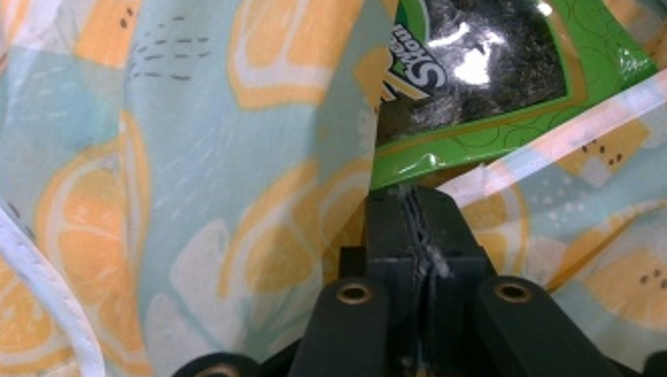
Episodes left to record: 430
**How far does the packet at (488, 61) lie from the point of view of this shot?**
4.5 in

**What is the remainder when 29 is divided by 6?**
The remainder is 5, since 6 times 4 is 24.

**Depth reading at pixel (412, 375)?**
3.0 in

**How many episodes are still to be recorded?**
There are 430 episodes left to record.

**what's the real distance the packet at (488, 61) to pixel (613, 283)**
2.5 in

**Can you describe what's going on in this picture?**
A black gripper reaches in from the bottom of the view, with its jaws close together. Around it is pale blue fabric printed with orange and yellow citrus slices, and a shiny green packet with a dark middle is partly tucked behind a fold.

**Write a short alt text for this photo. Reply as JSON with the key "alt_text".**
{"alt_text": "A black gripper in front of citrus-print fabric and a shiny green packet"}

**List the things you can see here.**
Citrus-print fabric, a green packet, a black gripper

